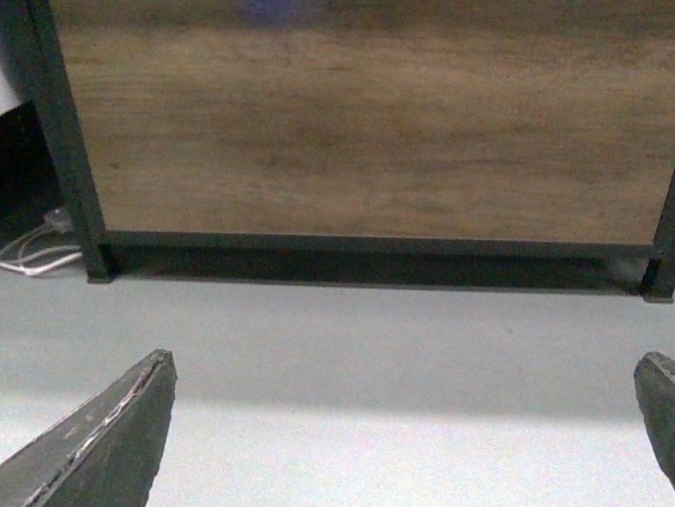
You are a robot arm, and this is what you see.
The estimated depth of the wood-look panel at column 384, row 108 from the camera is 0.801m.
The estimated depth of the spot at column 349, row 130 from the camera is 0.825m.
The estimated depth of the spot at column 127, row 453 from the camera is 0.084m.
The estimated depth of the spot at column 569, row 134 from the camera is 0.794m.
